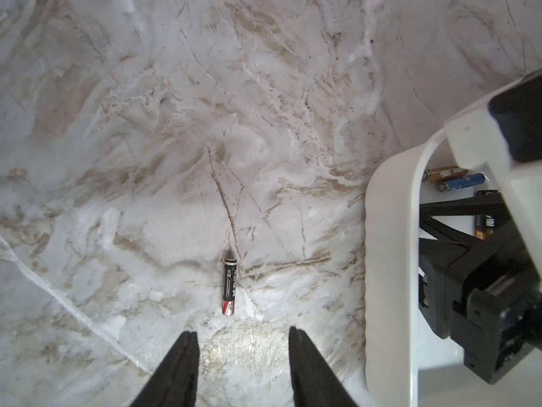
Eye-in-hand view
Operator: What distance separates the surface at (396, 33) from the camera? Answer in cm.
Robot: 23.0cm
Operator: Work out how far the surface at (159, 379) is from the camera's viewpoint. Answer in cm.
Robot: 6.3cm
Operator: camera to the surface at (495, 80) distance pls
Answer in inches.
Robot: 10.2in
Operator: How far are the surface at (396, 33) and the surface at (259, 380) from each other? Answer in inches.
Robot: 12.4in
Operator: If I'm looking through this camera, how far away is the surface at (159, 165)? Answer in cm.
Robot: 17.4cm
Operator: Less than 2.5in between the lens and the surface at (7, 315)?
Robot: No
